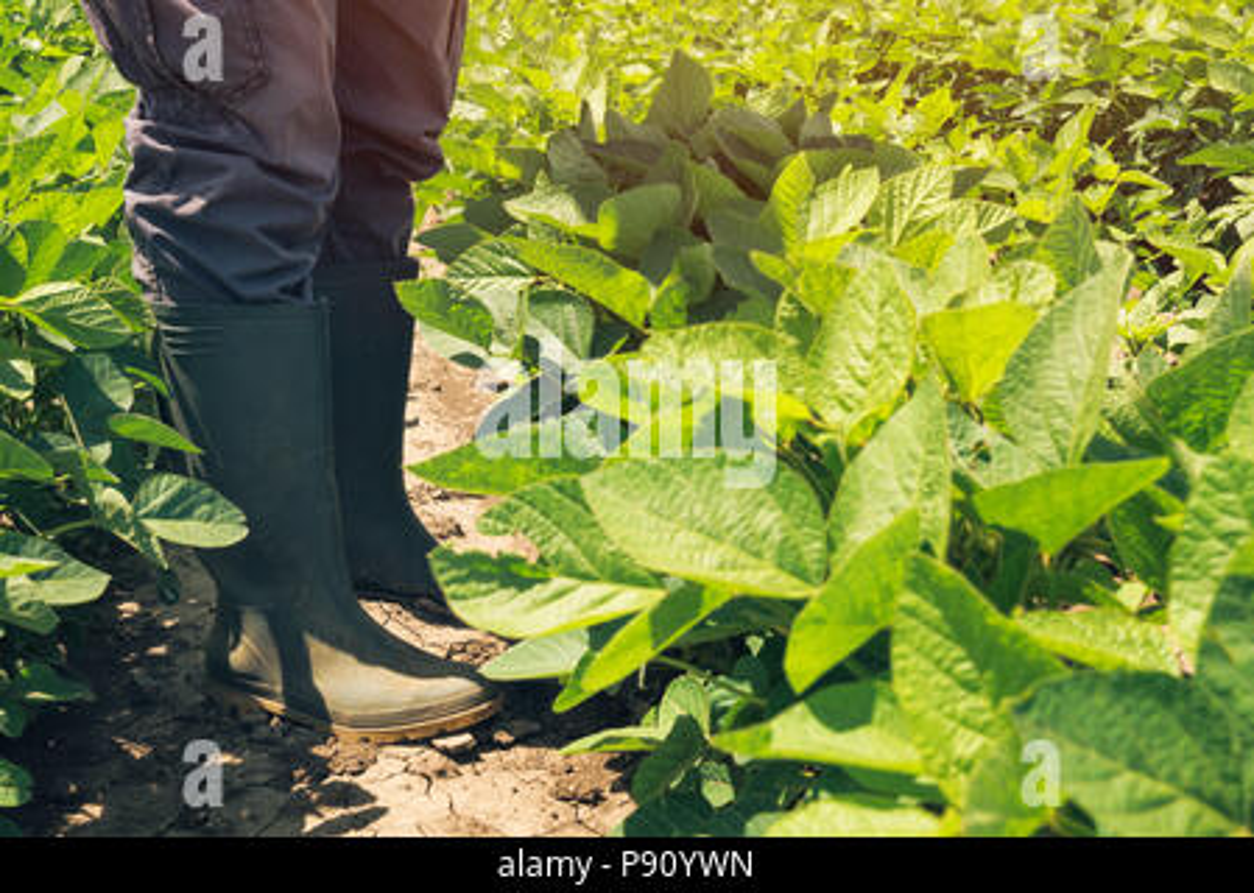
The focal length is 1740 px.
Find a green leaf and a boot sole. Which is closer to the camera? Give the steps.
Green leaf: pixel (713, 523), depth ≈ 97.7 cm
Boot sole: pixel (356, 729), depth ≈ 152.8 cm
Comparison: 97.7 < 152.8
Closer to the camera: green leaf
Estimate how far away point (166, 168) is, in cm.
144.3
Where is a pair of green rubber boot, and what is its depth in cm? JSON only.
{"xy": [311, 509], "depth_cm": 154.5}
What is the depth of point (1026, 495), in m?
0.963
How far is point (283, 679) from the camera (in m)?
1.538
